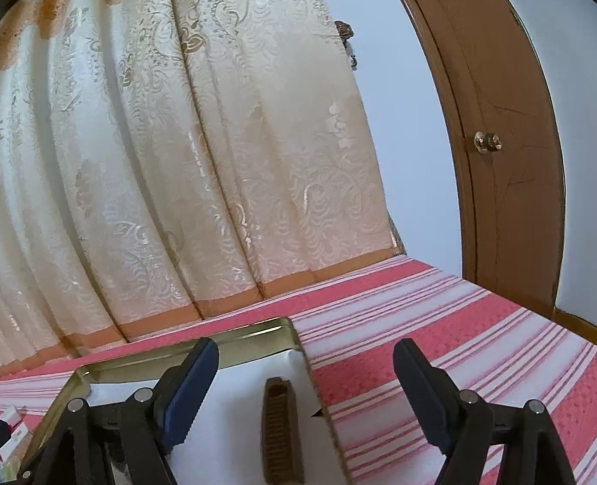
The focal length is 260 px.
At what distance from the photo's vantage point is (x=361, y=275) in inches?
16.76

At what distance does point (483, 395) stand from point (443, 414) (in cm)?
15.0

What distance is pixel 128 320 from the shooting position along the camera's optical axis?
1.196 feet

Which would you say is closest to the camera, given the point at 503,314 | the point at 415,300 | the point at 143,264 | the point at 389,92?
the point at 503,314

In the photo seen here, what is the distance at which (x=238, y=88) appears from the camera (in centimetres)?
31.3

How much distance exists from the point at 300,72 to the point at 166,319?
0.436m

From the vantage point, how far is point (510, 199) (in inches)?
23.44

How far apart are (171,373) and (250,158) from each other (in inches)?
12.31

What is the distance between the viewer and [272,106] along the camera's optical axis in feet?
1.111

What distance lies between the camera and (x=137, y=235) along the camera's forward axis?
13.26 inches

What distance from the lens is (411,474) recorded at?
0.105 m

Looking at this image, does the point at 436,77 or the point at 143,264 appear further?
the point at 436,77

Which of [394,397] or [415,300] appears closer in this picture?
[394,397]

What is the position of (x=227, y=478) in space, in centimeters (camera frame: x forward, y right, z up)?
(12.3, -5.2, -16.2)

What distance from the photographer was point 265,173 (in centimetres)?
36.0

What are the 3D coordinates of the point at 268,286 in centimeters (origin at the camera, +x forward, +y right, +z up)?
(41.1, -4.8, -6.9)

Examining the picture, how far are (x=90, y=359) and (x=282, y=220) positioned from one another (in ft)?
1.389
